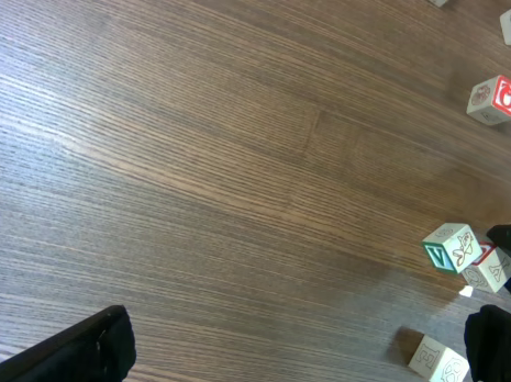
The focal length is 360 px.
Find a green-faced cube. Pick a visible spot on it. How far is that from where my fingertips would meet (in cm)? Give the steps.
Where the fingertips would meet: at (300, 325), depth ≈ 9.5 cm
Green-faced cube: at (452, 247), depth ≈ 28.5 cm
Forward = object depth − fingertip depth = 28.5 − 9.5 = 19.0 cm
Right of the fingertips ≈ 11.9 cm
Down from the fingertips ≈ 0.5 cm
Straight-line distance = √(forward² + right² + down²) = √(19.0² + 11.9² + 0.5²) = 22.4 cm
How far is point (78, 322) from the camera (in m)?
0.232
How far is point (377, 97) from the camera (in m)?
0.305
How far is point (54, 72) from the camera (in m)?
0.234
